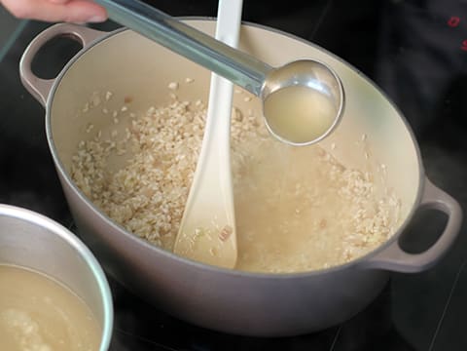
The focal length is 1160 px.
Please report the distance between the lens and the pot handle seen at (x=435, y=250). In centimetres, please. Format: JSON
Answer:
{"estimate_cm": 81.7}
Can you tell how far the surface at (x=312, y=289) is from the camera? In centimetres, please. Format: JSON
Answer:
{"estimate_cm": 82.1}
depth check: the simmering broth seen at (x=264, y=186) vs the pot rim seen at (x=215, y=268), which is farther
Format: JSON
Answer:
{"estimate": "simmering broth"}
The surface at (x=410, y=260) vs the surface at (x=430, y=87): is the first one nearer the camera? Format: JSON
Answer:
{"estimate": true}
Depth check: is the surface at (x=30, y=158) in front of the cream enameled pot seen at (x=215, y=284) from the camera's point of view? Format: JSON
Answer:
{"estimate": false}
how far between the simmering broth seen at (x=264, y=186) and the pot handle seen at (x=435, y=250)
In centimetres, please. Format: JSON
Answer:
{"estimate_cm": 22.1}
